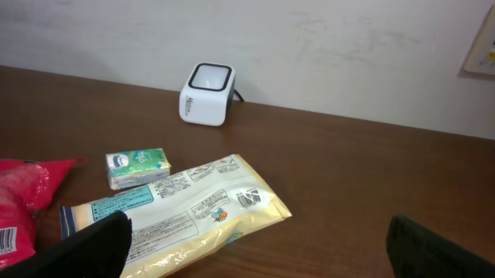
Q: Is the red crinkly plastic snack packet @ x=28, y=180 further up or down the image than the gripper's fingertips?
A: Up.
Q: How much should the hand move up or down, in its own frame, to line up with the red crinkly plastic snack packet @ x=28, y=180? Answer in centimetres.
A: 9 centimetres down.
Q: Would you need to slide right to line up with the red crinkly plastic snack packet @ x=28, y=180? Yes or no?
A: No.
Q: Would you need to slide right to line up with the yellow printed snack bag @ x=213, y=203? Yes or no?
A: No.
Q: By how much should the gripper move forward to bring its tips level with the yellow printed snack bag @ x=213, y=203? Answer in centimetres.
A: 16 centimetres.
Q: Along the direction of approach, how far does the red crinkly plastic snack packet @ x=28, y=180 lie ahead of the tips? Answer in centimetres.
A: 15 centimetres.
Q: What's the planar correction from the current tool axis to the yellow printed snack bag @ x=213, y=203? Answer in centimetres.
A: 5 centimetres left / 12 centimetres down.
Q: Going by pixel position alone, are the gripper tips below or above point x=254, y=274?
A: Above.
